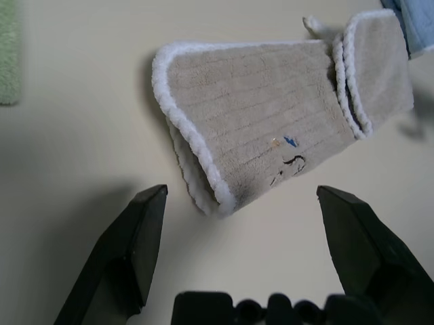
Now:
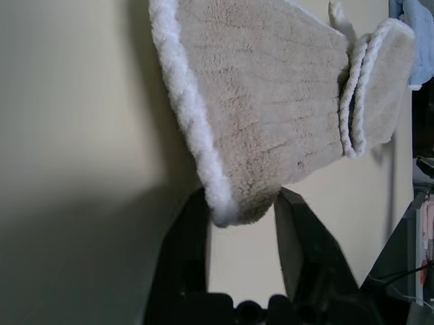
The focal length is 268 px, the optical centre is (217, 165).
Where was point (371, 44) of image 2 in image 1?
[345, 41]
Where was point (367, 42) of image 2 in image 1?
[342, 40]
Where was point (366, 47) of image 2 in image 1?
[342, 45]
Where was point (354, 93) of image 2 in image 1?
[346, 85]
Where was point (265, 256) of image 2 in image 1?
[300, 256]
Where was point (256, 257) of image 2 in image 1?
[290, 258]
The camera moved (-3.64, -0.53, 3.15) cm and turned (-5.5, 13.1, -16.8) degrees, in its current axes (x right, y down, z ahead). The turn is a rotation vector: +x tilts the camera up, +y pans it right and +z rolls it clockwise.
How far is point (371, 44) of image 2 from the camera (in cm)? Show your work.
In image 1: (345, 41)
Lens distortion: small
Corrected for the turn = (345, 41) rotated by (5.5, -13.1, 16.8) degrees = (312, 54)
Shift in x = 312 - 371 = -59 px
Pixels from centre = 312 - 217 = 95 px
Depth = (focal length · move right - pixels from centre · move ahead) / shift = (268 · (-3.64) - 95 · 3.15) / (-59) = (-975.52 - 299.25) / (-59) = -1274.77 / (-59) = 21.6 cm
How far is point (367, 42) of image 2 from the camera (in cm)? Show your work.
In image 1: (342, 40)
Lens distortion: small
Corrected for the turn = (342, 40) rotated by (5.5, -13.1, 16.8) degrees = (310, 52)
Shift in x = 310 - 367 = -57 px
Pixels from centre = 310 - 217 = 93 px
Depth = (focal length · move right - pixels from centre · move ahead) / shift = (268 · (-3.64) - 93 · 3.15) / (-57) = (-975.52 - 292.95) / (-57) = -1268.47 / (-57) = 22.3 cm
